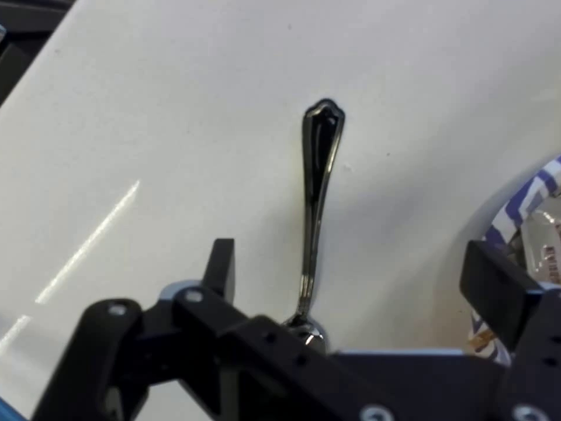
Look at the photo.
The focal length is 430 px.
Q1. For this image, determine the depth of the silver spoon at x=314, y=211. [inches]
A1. 8.4

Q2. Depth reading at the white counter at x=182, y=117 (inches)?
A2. 7.1

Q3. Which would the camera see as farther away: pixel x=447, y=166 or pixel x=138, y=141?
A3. pixel x=447, y=166

